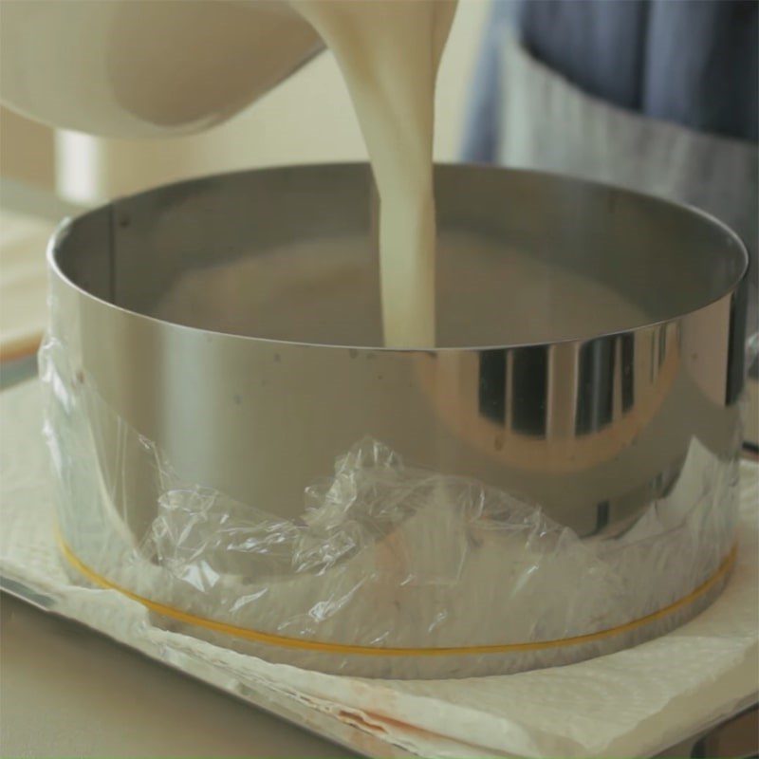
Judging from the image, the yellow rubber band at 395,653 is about 0.172 meters long.
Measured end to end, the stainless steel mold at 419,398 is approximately 0.181 meters.
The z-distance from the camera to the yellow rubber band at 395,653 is 0.522 meters.
